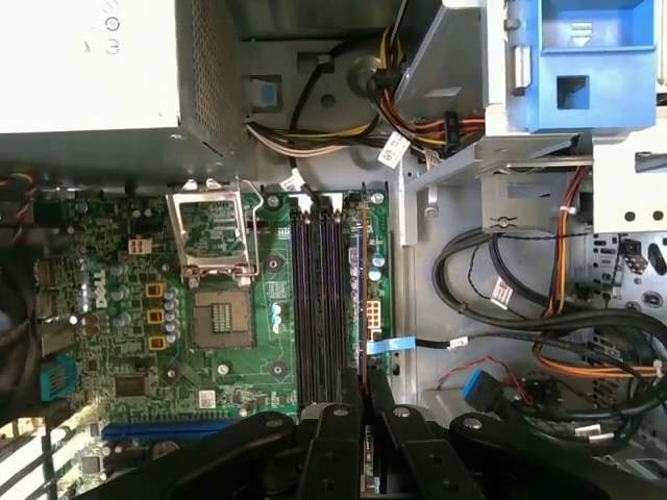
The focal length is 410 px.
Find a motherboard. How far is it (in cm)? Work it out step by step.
Pixel: (189, 346)
Endpoints: (71, 345), (381, 339)
Size in pixels = sqrt((381 - 71)^2 + (345 - 339)^2) = 310 px
Actual size ≈ 21.6 cm
Distance = focal length * actual size / size in pixels = 410 * 21.6 / 310 = 28.6 cm
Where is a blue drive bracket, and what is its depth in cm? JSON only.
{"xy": [582, 54], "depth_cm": 13.1}
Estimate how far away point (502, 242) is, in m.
0.298
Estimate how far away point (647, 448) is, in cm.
22.4
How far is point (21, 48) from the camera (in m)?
0.139
